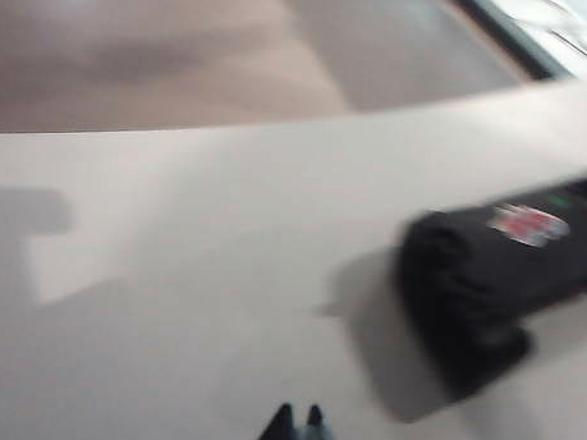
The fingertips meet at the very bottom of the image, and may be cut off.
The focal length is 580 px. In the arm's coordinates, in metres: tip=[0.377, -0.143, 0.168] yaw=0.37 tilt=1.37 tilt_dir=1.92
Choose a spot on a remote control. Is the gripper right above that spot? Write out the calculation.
Remote control: at (549, 256)
Where the gripper would land: below the picture
Gap right in the picture ≈ 0.162 m
Gap up in the picture ≈ 0.220 m
Picture right, in the arm's axes = (cos(yaw), sin(yaw)) = (cos(0.37), sin(0.37)) = (0.932, 0.362)
Picture up, in the arm's axes = (-sin(yaw), cos(yaw)) = (-0.362, 0.932)
Move = gap right · picture right + gap up · picture up = 0.162 · (0.932, 0.362) + 0.220 · (-0.362, 0.932) = (0.071, 0.264) m
Goal = tip + move = (0.377, -0.143) + (0.071, 0.264) = (0.448, 0.121) m
Length of the move = √(0.071² + 0.264²) = 0.273 m
Lined up (within 0.02 m)? 0.273 ≥ 0.02, so no
